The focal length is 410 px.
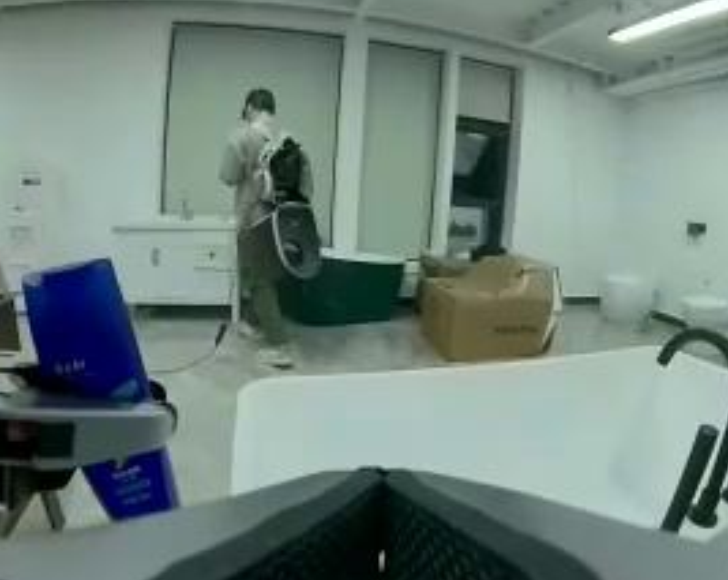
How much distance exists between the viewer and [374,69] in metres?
3.607

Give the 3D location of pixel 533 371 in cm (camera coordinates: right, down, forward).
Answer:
(50.1, 24.7, 115.9)

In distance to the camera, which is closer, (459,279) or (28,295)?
(28,295)

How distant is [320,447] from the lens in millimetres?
960

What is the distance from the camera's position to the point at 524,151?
3.899 m

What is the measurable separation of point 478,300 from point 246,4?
3.227m

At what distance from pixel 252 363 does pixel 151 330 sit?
1.010m

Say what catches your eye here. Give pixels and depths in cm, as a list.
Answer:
- blue bottle [85,325]: 20.1 cm
- bathtub [527,412]: 115.3 cm

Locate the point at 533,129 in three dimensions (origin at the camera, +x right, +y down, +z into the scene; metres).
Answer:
(1.730, -1.658, 3.866)

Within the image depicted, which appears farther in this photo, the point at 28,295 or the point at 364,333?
the point at 364,333

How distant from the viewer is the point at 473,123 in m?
3.921

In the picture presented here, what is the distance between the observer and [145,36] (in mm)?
3067

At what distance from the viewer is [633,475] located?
1.199m

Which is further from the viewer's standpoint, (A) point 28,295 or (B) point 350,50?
(B) point 350,50

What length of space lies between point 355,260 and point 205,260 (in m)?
1.168

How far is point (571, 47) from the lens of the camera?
137.64 inches

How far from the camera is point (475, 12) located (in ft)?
10.701

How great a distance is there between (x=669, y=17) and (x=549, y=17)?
115.0 cm
